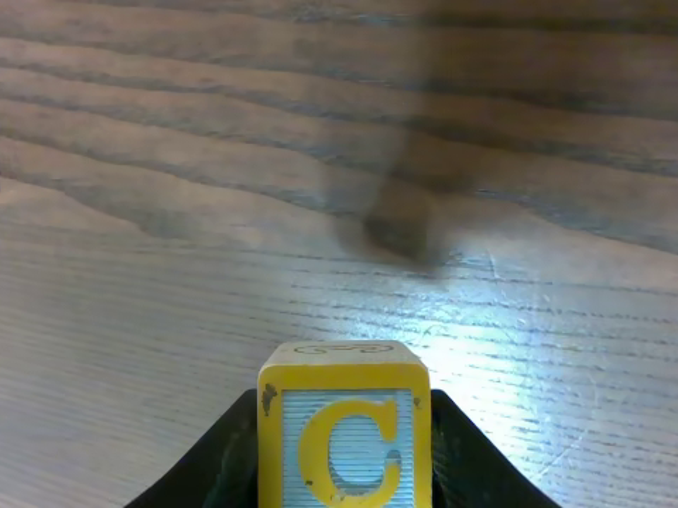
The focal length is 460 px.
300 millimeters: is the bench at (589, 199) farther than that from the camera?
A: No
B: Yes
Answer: A
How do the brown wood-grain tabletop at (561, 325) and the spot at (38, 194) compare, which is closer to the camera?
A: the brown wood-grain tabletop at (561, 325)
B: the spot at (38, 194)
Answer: A
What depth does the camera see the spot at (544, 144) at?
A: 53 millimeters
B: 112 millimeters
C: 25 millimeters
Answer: B
